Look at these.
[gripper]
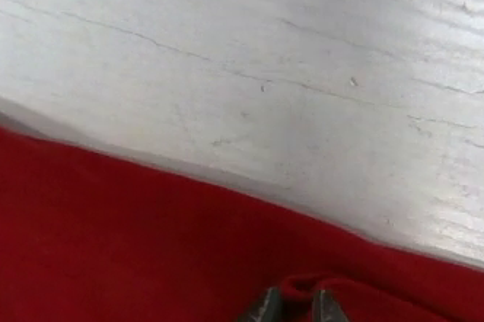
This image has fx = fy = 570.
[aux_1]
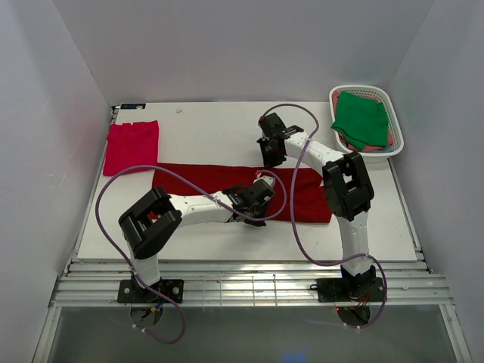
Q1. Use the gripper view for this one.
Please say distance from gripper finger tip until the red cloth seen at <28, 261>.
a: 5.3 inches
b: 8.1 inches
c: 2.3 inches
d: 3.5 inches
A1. d: 3.5 inches

